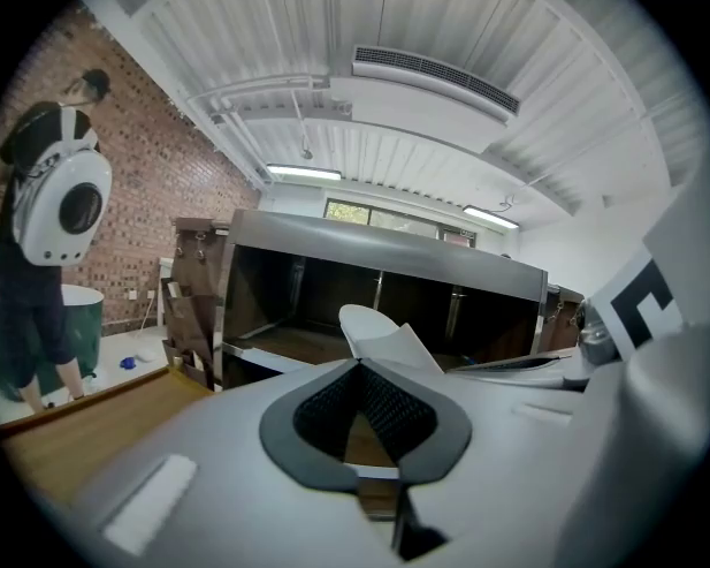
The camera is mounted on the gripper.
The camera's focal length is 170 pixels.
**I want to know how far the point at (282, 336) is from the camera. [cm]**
Maybe 48.4 cm.

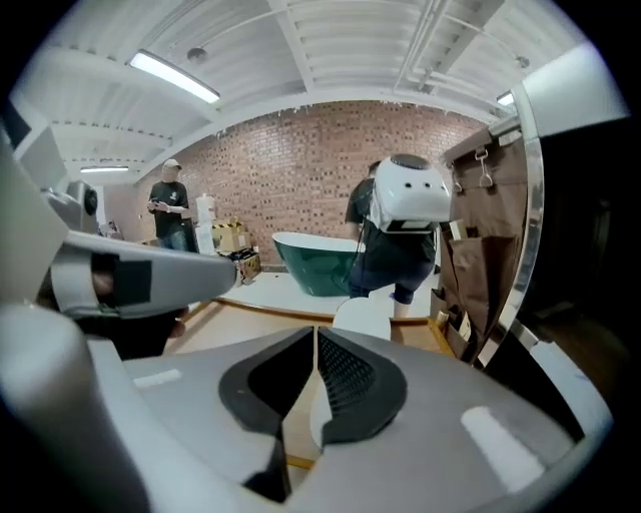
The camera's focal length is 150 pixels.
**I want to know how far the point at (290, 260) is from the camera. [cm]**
Maybe 158.3 cm.

